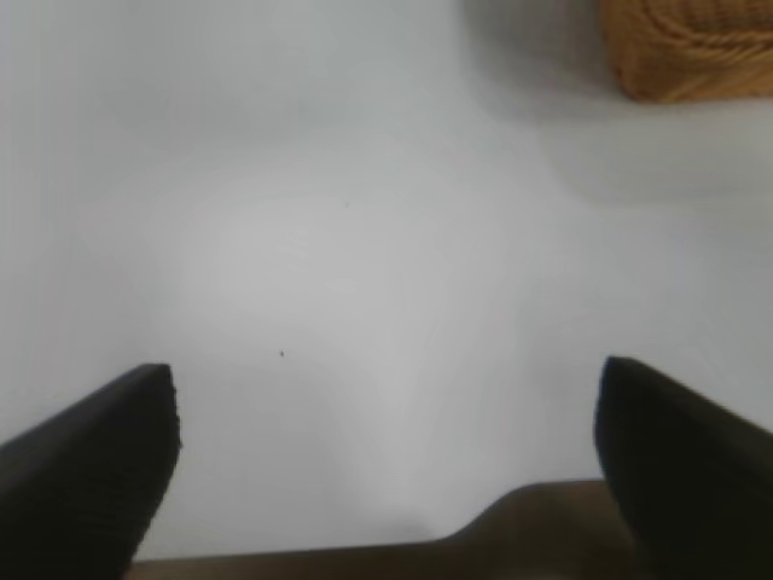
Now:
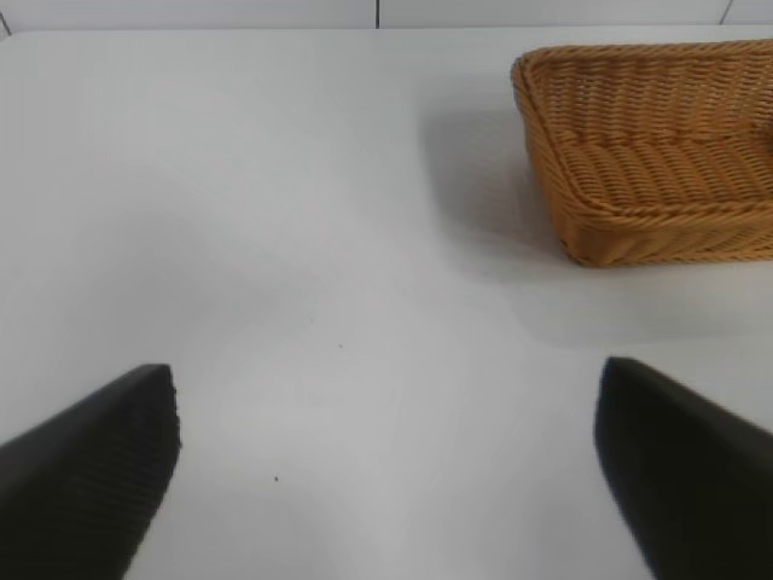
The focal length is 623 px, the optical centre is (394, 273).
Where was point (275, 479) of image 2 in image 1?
[281, 353]
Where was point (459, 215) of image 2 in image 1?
[491, 33]
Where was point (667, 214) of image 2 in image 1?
[762, 44]
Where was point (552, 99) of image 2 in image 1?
out of view
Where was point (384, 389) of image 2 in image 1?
[400, 250]
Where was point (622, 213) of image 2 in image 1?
[705, 42]
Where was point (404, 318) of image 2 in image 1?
[422, 166]
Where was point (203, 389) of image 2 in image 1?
[198, 248]
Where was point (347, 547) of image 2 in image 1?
[360, 420]
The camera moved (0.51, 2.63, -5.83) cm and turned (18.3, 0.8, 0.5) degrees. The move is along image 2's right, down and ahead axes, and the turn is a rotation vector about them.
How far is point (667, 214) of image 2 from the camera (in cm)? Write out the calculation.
Match in image 1: (762, 44)
Lens distortion: small
With the camera's turn undone = (762, 44) rotated by (-18.3, -0.8, -0.5) degrees = (727, 251)
Shift in x = 727 - 667 = 60 px
Pixels from centre = 727 - 394 = 333 px
Depth = (focal length * move right - pixels from centre * move ahead) / shift = (623 * 0.51 - 333 * (-5.83)) / 60 = (317.73 - (-1941.39)) / 60 = 2259.12 / 60 = 37.7 cm
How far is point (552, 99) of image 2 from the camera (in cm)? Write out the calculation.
Match in image 1: out of view, so can't triangulate
Depth: about 53.0 cm
